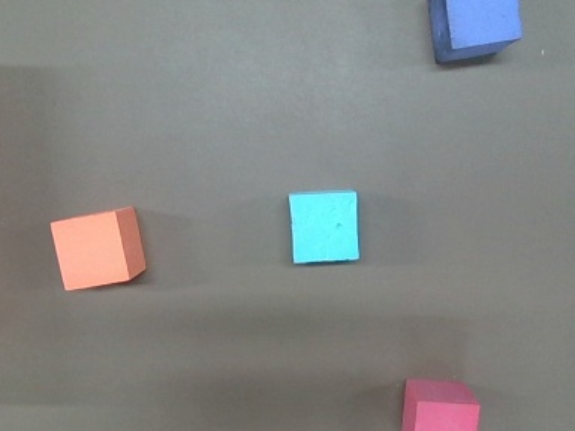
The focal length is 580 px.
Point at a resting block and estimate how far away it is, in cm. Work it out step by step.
Position in the image: (473, 3)
Edges: (430, 22), (518, 5)
Apparent size = √((518 − 430)² + (22 − 5)²) = 90 px
Physical size ≈ 7.4 cm
Distance = focal length × physical size ÷ apparent size = 580 × 7.4 ÷ 90 = 47.7 cm
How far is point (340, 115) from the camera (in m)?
0.545
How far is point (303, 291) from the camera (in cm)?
57.4
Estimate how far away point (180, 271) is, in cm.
57.2
